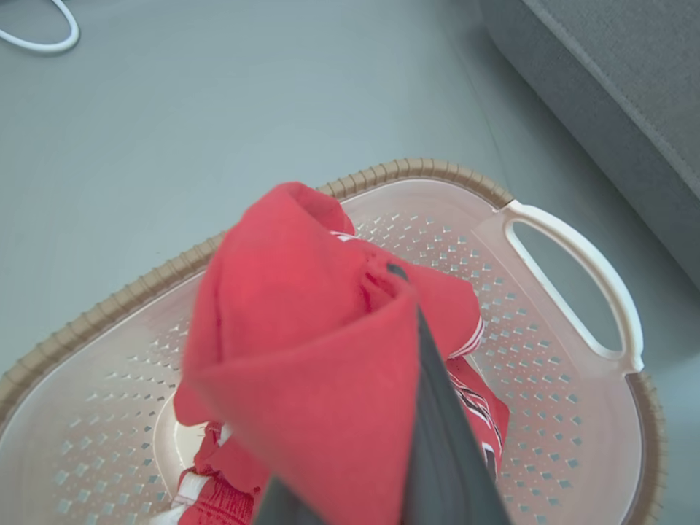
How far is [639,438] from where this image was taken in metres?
0.172

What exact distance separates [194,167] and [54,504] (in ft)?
0.917

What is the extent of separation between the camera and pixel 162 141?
36.6 centimetres

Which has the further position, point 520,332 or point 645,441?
point 520,332

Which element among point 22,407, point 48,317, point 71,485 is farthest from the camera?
point 48,317

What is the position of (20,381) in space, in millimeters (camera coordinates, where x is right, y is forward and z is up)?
(-142, 163, -51)

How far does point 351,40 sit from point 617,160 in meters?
0.331

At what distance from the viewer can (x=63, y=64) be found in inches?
14.86

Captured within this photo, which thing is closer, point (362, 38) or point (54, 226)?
point (54, 226)

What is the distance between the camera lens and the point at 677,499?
30.8 centimetres

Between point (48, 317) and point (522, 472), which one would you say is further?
point (48, 317)

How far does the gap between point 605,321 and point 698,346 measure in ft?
0.400

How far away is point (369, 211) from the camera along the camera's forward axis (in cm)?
23.9

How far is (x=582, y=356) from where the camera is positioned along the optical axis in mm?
205

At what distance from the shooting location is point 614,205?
0.395 metres

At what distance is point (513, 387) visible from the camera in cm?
26.5

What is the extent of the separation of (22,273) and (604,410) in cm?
45.1

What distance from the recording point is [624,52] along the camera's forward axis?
261 mm

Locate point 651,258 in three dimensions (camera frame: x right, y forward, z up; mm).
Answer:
(354, 378, 4)

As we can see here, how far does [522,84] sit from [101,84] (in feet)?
1.584

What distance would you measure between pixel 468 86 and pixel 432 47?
71 mm

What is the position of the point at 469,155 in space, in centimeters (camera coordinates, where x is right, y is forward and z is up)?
(13.9, 39.9, 12.4)

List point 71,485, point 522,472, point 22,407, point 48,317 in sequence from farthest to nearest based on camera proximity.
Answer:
point 48,317
point 522,472
point 71,485
point 22,407
